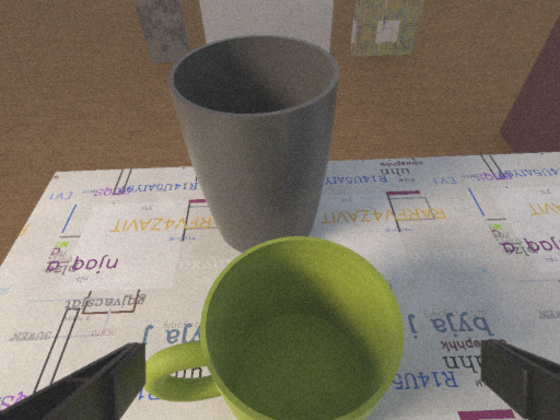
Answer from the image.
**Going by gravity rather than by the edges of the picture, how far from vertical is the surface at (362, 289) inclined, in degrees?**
1

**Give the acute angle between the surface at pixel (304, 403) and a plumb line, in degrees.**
90

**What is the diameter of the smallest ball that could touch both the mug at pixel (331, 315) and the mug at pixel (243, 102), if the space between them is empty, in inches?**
1.3

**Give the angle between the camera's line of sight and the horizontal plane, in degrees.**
48

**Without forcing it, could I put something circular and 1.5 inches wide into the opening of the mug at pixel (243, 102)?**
yes

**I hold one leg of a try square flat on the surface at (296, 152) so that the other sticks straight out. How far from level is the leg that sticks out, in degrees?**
1

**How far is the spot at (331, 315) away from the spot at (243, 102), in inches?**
5.7

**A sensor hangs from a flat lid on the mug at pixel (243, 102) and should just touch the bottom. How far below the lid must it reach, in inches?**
4.3

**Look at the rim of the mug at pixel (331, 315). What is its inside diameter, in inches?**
2.8

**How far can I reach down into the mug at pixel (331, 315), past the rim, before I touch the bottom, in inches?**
2.6

